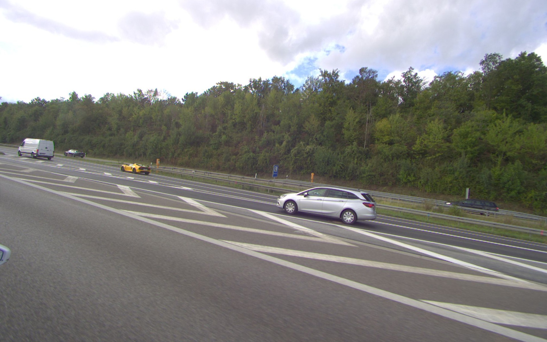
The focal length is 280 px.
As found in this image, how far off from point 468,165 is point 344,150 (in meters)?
17.2

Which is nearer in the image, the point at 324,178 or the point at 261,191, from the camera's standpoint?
the point at 261,191

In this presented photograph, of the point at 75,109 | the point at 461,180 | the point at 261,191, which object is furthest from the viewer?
the point at 75,109

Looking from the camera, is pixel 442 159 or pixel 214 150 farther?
pixel 214 150

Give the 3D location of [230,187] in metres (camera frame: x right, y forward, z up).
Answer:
(-4.71, 29.59, -0.87)

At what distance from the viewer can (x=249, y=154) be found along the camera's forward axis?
4975cm

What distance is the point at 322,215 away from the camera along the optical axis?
13.7 metres

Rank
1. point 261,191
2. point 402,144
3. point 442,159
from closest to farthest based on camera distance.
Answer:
point 261,191 < point 442,159 < point 402,144

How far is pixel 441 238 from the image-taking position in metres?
11.3

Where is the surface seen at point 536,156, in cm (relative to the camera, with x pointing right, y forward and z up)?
(3394, 3640, 283)

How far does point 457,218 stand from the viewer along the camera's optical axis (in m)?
20.4

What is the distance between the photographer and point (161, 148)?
6096 cm

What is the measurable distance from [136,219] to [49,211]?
6.77ft

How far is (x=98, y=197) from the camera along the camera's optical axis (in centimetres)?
1045

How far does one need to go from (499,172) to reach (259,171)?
33735 millimetres

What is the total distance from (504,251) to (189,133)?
183ft

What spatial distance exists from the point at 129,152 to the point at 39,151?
26.3 meters

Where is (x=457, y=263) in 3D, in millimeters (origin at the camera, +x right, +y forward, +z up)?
(4749, 7299, -2128)

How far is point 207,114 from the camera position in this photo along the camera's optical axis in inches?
2443

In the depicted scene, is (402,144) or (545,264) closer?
(545,264)

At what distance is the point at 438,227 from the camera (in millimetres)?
17384

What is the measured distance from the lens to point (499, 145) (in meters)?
40.3

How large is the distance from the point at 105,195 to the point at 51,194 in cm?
177
